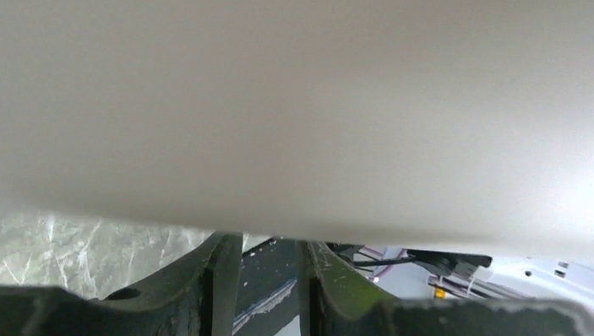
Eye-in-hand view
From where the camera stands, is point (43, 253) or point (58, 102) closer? point (58, 102)
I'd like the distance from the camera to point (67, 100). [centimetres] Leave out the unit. 13.2
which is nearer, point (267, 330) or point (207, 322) point (207, 322)
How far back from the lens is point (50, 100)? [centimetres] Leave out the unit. 13.1
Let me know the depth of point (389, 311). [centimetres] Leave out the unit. 3.3
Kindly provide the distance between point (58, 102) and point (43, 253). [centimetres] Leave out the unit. 12.9
